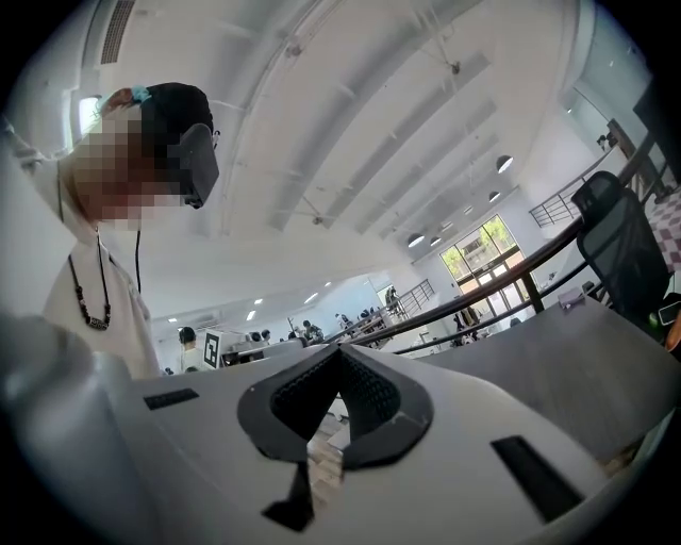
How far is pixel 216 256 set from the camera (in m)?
2.242

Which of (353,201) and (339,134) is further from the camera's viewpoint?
(353,201)

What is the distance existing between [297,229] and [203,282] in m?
2.366

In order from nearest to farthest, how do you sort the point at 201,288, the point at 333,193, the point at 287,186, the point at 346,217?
the point at 201,288
the point at 287,186
the point at 333,193
the point at 346,217

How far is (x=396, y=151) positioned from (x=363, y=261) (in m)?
3.141

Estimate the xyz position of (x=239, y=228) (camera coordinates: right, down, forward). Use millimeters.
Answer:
(-1959, -750, 2723)

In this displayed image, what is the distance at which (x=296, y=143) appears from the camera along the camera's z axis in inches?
79.93

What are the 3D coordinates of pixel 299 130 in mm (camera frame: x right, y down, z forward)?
(-621, -1983, 1866)

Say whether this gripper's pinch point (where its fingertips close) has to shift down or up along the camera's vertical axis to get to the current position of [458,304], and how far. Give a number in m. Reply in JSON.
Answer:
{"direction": "down", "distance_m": 0.196}

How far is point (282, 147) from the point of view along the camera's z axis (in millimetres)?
1992

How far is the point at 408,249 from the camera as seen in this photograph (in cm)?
772.0

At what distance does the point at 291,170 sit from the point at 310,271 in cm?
203.1

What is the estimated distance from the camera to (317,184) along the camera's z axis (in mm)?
3081

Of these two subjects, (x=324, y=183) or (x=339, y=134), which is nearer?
(x=339, y=134)

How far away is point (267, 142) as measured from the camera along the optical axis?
5.896ft

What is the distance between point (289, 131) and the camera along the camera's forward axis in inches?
71.49

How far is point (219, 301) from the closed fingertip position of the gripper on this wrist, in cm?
264.4

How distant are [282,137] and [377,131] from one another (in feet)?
5.786

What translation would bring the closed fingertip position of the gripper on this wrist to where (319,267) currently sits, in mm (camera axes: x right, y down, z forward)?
(-524, -50, 3600)

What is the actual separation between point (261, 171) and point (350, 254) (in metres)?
3.193

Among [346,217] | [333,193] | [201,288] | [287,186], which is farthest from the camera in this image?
[346,217]

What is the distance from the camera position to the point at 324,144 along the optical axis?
2.213 metres

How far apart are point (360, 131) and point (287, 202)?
1.907 metres

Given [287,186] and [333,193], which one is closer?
[287,186]

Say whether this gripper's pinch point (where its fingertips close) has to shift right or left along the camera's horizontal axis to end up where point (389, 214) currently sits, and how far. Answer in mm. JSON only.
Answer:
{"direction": "right", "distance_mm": 1648}

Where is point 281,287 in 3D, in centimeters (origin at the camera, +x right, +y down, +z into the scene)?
(-111.8, 37.3, 281.7)

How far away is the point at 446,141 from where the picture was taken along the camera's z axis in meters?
3.099
